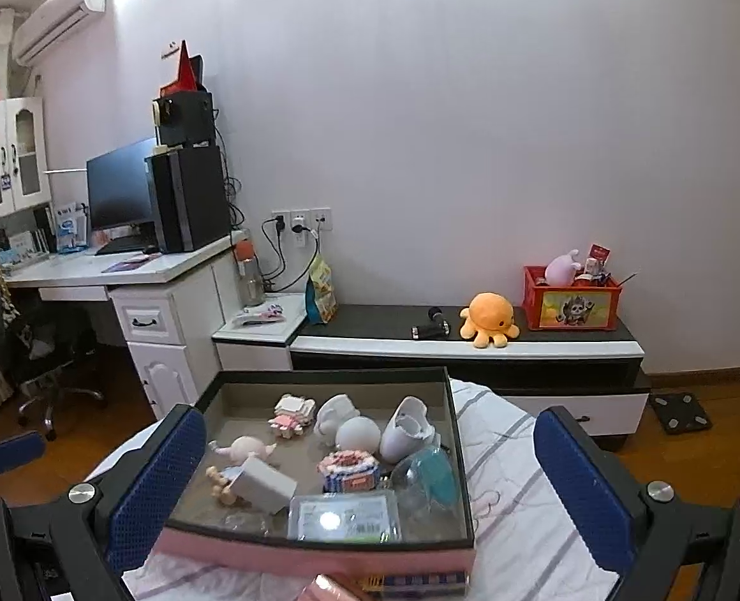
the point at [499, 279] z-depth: 143.5 centimetres.
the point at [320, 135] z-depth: 137.1 centimetres.
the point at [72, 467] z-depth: 119.2 centimetres.
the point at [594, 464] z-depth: 7.6 centimetres.
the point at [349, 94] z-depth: 129.4 centimetres.
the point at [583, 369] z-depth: 111.5 centimetres.
